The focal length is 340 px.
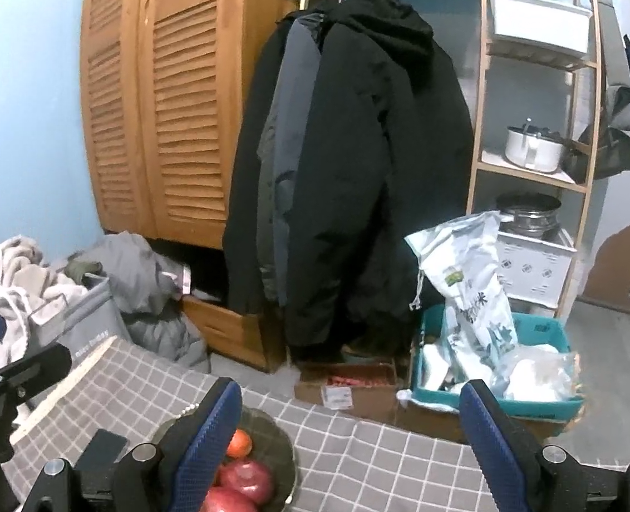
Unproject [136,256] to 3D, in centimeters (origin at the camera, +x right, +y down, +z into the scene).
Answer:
(-52.6, -1.0, 91.3)

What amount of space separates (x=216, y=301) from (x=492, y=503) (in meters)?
1.001

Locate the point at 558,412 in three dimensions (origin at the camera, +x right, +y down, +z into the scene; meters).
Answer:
(0.458, 0.288, 0.479)

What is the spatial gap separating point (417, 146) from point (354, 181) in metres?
0.148

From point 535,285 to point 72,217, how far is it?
1521mm

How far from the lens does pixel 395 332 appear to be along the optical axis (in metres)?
0.747

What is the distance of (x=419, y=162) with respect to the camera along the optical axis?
63.1 cm

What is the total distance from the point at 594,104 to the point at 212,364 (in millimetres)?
1361

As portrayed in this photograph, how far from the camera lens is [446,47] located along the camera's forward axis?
87.5 centimetres

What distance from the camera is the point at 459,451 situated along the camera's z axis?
395mm

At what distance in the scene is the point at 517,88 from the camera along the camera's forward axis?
0.816 meters

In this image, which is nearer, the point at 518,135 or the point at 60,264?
the point at 518,135

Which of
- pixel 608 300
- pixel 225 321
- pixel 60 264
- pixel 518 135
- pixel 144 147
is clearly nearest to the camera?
pixel 518 135

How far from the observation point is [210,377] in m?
0.569

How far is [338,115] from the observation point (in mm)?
599

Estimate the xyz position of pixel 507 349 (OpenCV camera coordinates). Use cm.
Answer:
(39.3, 18.6, 60.6)

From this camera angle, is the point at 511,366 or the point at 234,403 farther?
the point at 511,366

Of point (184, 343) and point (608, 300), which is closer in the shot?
point (184, 343)

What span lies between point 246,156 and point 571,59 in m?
0.806

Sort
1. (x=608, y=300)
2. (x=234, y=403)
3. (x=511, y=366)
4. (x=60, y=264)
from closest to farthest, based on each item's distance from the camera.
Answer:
(x=234, y=403) → (x=511, y=366) → (x=60, y=264) → (x=608, y=300)

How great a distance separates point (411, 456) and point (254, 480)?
22.3 cm

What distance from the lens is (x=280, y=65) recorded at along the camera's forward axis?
65.8 cm

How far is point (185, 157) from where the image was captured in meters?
0.852
